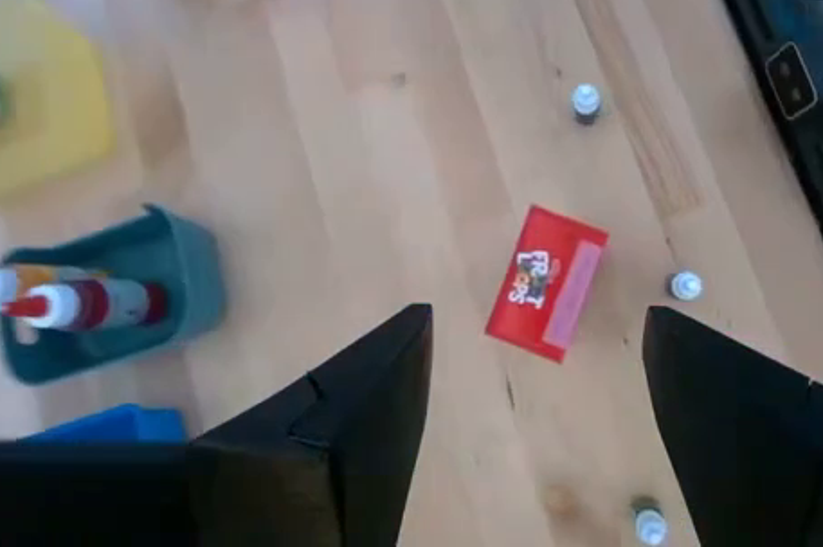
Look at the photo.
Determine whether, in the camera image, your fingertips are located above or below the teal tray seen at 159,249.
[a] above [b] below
[b]
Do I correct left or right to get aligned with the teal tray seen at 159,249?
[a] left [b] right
[a]
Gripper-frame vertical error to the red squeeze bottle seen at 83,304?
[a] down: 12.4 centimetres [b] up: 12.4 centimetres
[a]
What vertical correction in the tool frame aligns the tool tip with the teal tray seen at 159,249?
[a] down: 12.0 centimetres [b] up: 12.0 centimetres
[a]
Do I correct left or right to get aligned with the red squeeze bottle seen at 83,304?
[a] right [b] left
[b]
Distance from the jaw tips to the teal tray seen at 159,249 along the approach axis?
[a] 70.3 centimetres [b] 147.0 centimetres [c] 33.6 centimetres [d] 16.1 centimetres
[c]
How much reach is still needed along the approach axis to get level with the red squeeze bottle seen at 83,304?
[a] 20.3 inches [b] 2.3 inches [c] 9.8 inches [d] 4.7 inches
[c]
